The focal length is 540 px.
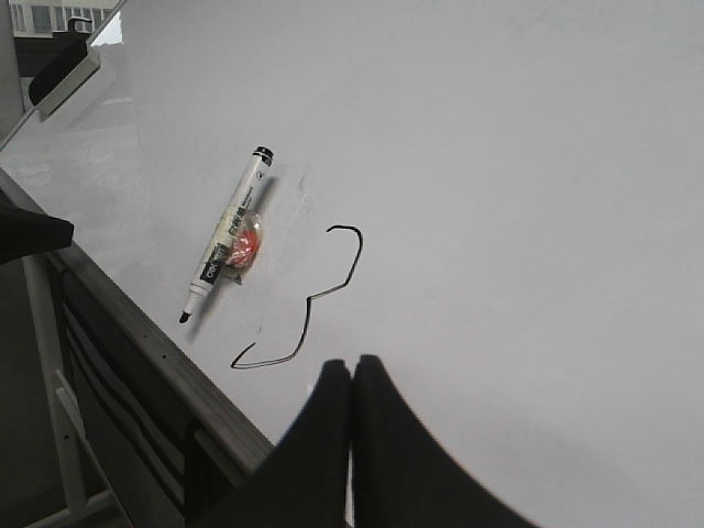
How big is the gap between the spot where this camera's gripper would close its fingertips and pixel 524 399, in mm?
152

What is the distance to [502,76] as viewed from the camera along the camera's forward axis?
349 mm

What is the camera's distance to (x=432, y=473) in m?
0.071

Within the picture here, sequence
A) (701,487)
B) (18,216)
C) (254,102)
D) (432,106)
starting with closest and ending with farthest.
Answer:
(701,487) < (432,106) < (18,216) < (254,102)

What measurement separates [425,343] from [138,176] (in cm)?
36.0

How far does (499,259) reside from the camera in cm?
28.3

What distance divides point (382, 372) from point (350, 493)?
0.022 meters

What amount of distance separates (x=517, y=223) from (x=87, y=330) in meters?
0.398

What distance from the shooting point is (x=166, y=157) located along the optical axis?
1.684 feet

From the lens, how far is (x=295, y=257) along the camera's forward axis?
1.182 ft

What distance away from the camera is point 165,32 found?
662 millimetres

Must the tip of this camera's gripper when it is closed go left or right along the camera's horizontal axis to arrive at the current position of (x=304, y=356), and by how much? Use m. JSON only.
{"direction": "left", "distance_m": 0.029}

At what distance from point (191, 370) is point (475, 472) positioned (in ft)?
0.647

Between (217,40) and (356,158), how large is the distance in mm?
296

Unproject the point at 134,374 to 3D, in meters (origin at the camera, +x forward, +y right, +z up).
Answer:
(0.411, -0.161, -0.093)

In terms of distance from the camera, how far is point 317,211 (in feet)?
1.222

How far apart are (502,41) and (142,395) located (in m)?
0.359

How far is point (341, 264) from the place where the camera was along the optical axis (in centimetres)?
33.7

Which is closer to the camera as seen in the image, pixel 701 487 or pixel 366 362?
pixel 366 362

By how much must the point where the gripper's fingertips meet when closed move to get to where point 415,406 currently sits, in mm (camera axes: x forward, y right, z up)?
(152, 30, -45)

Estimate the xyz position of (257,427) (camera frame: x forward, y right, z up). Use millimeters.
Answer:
(308, -51, -100)

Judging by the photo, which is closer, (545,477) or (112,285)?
(545,477)

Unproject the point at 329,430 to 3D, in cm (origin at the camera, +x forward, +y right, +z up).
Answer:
(8.2, -0.3, -2.7)

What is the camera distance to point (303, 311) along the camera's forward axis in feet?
1.094

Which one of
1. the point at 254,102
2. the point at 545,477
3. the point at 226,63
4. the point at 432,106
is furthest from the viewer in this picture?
the point at 226,63

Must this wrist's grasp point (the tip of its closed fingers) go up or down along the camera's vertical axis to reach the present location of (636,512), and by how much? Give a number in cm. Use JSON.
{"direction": "down", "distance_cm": 6.6}

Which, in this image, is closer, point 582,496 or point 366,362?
point 366,362
